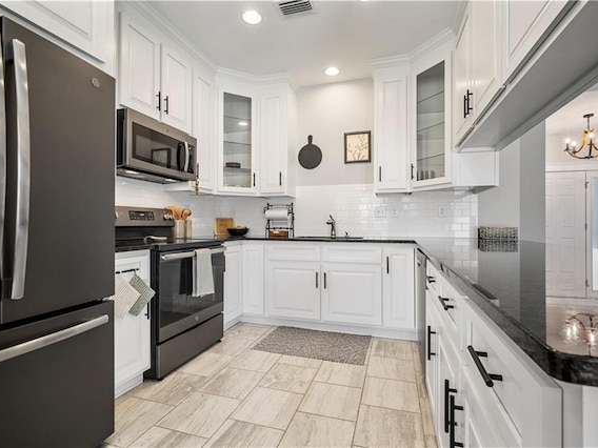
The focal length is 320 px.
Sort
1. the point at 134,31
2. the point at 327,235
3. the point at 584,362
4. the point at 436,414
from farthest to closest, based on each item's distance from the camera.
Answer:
the point at 327,235, the point at 134,31, the point at 436,414, the point at 584,362

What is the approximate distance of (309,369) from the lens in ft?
7.28

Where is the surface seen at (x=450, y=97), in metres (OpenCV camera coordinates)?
(1.26, -1.05, 2.60)

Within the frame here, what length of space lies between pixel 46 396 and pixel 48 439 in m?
0.16

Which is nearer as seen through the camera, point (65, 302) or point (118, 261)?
point (65, 302)

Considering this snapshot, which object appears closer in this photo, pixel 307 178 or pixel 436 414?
pixel 436 414

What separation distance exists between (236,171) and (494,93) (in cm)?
255

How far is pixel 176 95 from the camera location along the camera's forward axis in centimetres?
272

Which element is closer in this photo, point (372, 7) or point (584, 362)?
point (584, 362)

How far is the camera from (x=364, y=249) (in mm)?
2861

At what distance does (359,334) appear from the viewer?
2928 mm

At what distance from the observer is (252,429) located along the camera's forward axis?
157cm

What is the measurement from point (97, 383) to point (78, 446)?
227 millimetres

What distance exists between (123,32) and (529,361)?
279 cm

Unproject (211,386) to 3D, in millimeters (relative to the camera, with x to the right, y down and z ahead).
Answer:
(-551, 1023, 1994)

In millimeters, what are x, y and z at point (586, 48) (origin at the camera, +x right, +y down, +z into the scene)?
(921, -560, 992)

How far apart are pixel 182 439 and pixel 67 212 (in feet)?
3.76

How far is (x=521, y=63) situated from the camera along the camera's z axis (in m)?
1.15

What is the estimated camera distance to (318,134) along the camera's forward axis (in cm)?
369

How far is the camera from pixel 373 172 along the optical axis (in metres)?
3.42

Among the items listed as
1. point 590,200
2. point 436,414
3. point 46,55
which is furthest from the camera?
point 590,200

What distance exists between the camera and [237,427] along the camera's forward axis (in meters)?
1.59

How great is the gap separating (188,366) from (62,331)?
1.25 metres
